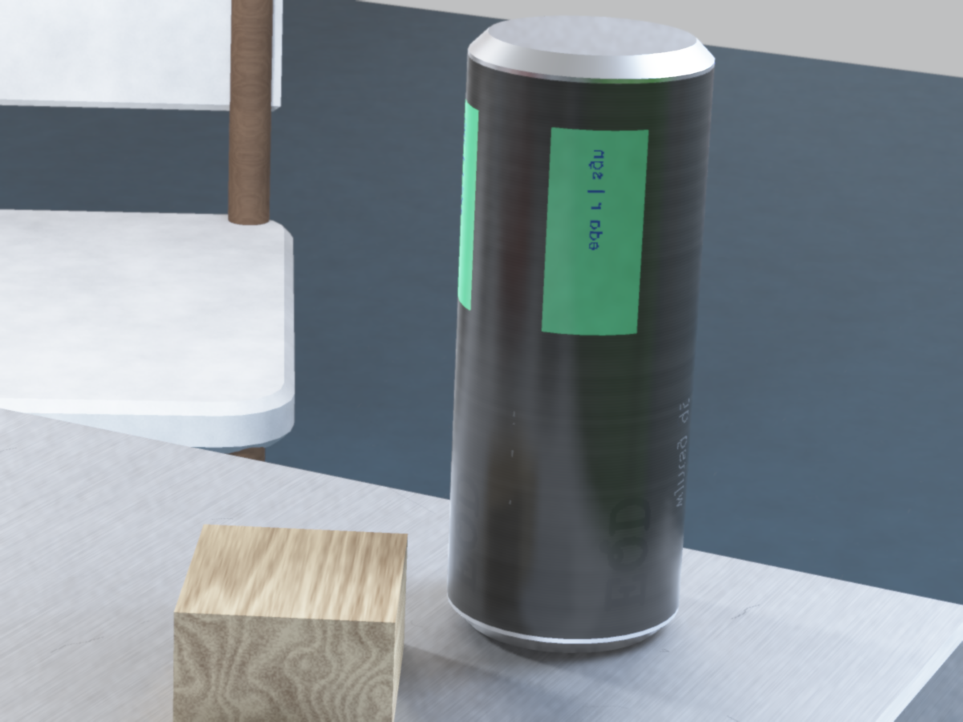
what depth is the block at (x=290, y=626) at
0.57 m
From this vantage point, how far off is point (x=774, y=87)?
4.70 m
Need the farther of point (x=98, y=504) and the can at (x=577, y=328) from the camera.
point (x=98, y=504)
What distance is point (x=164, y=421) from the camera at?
1.54 m
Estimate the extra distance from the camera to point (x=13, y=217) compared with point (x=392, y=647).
1.33 m
